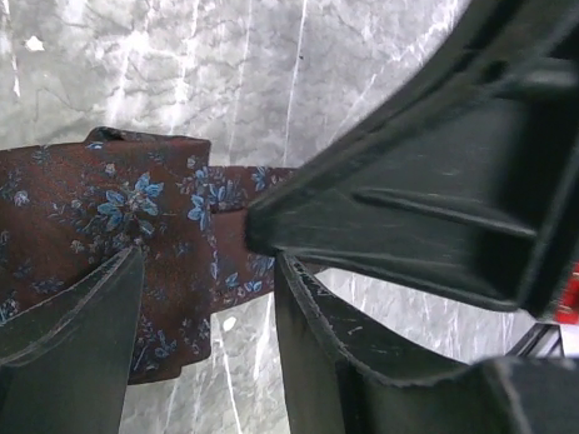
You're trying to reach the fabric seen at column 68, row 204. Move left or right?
Left.
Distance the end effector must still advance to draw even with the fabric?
0.008m.
